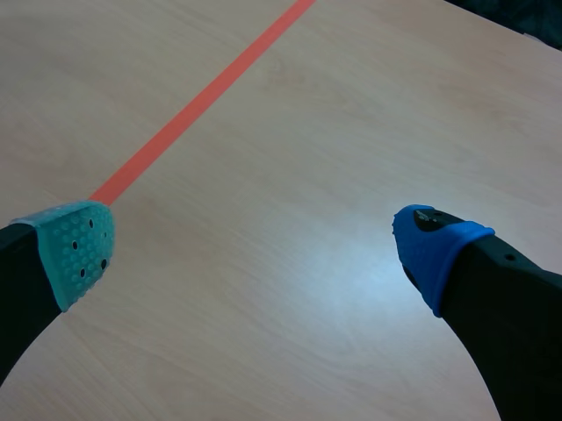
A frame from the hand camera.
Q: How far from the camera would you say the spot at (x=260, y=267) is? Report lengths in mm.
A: Approximately 296 millimeters.
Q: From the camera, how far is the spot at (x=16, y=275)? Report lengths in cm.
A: I'd estimate 7.4 centimeters.
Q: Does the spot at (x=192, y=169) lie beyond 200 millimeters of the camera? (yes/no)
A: yes
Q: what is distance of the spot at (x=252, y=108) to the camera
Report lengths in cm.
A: I'd estimate 37.6 centimeters.
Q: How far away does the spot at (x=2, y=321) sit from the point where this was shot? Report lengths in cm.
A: Around 7.2 centimeters.
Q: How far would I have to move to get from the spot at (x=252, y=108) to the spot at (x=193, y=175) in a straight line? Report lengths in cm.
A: Roughly 10.5 centimeters.
